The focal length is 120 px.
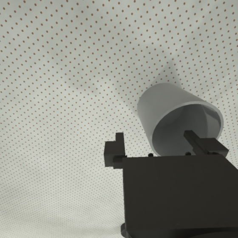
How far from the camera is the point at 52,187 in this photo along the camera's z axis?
32.0 cm

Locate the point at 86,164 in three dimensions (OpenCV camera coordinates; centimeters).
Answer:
(-7.5, 10.5, 28.5)

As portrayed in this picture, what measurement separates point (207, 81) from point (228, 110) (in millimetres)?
82

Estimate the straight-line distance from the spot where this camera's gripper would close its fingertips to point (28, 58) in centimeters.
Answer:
20.8

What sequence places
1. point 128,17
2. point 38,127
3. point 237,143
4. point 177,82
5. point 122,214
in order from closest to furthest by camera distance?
point 128,17 → point 177,82 → point 38,127 → point 237,143 → point 122,214

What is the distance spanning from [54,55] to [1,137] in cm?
19.7

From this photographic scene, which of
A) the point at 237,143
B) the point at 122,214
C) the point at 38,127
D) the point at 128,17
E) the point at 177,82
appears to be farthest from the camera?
the point at 122,214

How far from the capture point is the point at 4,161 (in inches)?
10.69

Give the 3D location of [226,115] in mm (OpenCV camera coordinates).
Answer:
(209, -7, 238)

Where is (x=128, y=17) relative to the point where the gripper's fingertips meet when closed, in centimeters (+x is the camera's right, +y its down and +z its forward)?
(-3.3, -15.3, 0.0)

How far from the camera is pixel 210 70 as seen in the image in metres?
0.20

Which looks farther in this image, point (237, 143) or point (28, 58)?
point (237, 143)

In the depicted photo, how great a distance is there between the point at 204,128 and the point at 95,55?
18.7 centimetres

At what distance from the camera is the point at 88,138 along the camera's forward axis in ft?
0.82

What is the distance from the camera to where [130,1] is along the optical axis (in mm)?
154

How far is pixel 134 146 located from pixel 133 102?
0.10 m

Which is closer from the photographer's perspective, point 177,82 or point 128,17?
point 128,17

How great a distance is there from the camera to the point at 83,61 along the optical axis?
7.22 inches

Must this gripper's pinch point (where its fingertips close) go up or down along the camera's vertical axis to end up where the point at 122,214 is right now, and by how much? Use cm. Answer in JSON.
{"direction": "down", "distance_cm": 28.8}

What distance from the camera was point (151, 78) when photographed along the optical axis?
0.20 metres

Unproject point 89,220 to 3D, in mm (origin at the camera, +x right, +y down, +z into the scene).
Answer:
(-99, 340, 410)

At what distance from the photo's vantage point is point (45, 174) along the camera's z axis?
11.68 inches

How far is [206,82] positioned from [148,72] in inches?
4.01

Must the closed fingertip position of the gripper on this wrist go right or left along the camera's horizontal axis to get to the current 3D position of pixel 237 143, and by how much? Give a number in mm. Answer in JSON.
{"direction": "right", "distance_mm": 218}

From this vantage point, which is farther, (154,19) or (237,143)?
(237,143)

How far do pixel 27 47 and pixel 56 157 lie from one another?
0.21 meters

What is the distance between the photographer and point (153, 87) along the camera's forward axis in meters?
0.20
